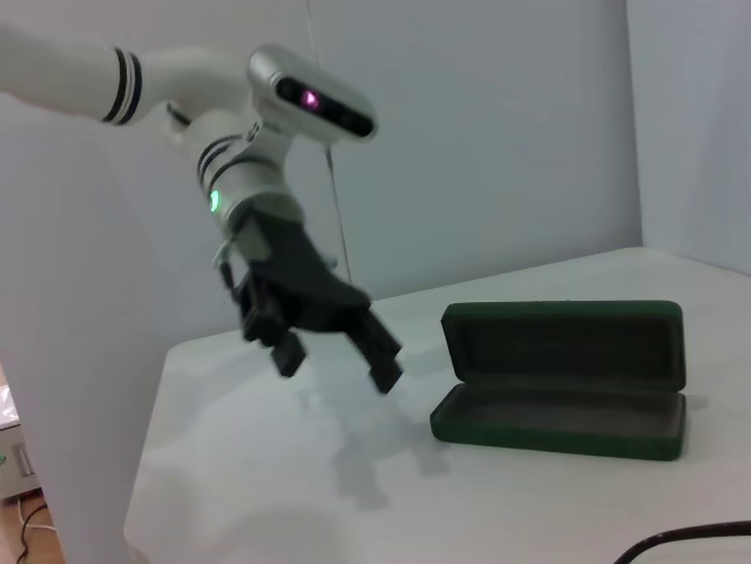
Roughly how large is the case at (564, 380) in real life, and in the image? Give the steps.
Real size ≈ 16.1 cm
Edges: (462, 380), (684, 380)
Apparent size = 684 - 462 = 222 px
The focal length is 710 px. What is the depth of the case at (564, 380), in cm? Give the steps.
Depth = focal length * real size / apparent size = 710 * 16.1 / 222 = 51.5 cm
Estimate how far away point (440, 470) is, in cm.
48.0
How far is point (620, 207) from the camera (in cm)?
94.8
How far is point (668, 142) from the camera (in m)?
0.845
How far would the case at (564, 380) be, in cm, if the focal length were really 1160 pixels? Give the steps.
Depth = focal length * real size / apparent size = 1160 * 16.1 / 222 = 84.1 cm
